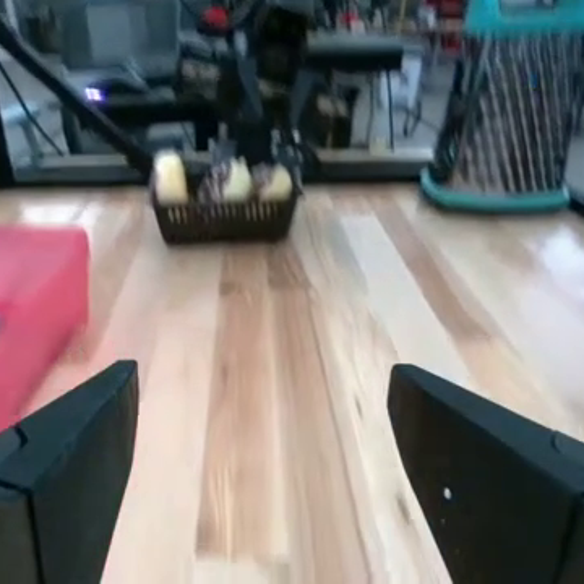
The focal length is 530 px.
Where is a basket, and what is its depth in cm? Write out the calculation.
Location: (495, 172)
Edge pixels: (451, 91), (577, 113)
Span in the image = sqrt((577 - 451)^2 + (113 - 91)^2) = 128 px
Actual span: about 13.6 cm
Distance from the camera = focal length * actual span / span in the image = 530 * 13.6 / 128 = 56.3 cm
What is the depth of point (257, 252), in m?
0.54
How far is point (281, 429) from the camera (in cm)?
31.6
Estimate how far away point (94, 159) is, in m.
0.81
